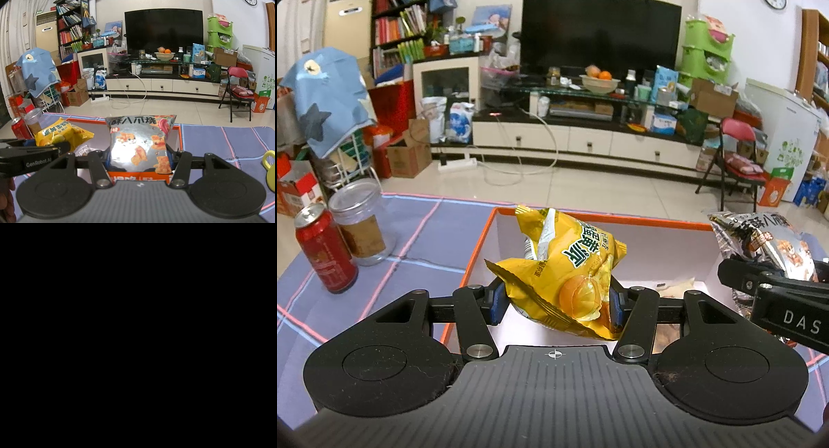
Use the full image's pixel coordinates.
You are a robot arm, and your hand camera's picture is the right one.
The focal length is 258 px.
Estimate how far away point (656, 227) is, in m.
0.273
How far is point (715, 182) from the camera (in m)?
1.502
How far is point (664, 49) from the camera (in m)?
1.317
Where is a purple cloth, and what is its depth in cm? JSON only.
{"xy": [432, 235], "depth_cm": 37.9}
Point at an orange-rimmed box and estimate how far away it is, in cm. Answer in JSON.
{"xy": [623, 222], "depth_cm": 27.2}
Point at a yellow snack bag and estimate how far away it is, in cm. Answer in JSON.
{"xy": [564, 273], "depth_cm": 12.0}
